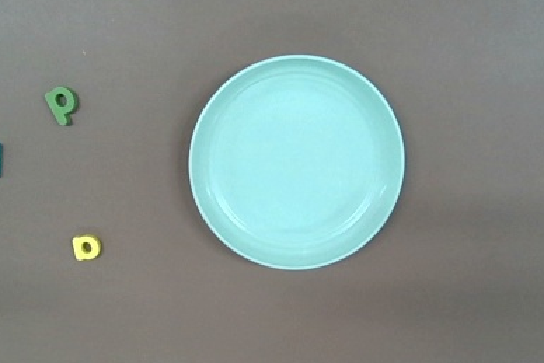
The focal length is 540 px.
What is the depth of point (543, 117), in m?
0.512
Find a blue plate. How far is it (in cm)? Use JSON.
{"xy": [297, 160], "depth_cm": 51.7}
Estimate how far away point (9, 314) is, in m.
0.566
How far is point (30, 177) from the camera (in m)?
0.524
